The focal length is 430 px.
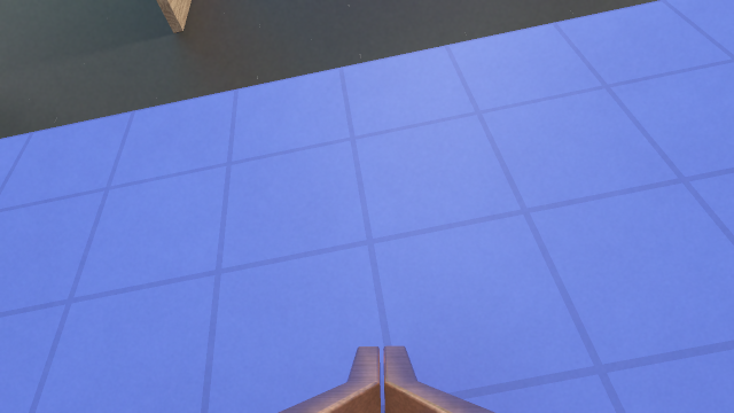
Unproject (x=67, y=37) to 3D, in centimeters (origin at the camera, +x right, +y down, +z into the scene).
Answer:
(-129.9, -73.3, 187.8)

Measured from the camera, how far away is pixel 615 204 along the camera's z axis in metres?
0.157

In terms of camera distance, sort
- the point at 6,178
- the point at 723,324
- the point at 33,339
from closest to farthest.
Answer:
the point at 723,324, the point at 33,339, the point at 6,178

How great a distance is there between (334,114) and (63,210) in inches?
5.22

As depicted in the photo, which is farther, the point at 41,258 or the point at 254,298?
the point at 41,258

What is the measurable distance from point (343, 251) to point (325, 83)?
0.355 ft

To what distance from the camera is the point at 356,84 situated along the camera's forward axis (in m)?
0.226

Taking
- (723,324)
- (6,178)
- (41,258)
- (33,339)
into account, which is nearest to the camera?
(723,324)

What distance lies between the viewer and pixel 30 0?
2.213 m

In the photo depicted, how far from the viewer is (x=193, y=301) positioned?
0.519ft

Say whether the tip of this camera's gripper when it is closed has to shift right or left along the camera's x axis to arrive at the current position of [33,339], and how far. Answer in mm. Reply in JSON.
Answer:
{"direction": "left", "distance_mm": 126}

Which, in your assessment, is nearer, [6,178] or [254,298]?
[254,298]

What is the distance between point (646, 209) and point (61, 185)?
0.833 ft

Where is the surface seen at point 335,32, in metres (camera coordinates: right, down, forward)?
(-0.114, -0.628, 1.569)

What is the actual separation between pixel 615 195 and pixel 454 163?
0.198ft

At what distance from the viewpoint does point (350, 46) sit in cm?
149.6

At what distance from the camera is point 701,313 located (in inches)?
5.08

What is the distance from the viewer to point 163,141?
0.220m

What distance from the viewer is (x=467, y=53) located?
22.8 centimetres

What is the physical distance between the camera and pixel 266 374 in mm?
137

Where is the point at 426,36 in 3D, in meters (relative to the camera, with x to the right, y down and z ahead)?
(0.200, -0.576, 1.467)

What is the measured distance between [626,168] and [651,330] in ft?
0.217

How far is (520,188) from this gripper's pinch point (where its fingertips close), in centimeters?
8.9

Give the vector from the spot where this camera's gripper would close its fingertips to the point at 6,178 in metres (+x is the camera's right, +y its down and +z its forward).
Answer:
(-0.187, -0.062, 0.096)

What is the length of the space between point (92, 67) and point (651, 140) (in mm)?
1977

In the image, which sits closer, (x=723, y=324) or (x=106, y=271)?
(x=723, y=324)
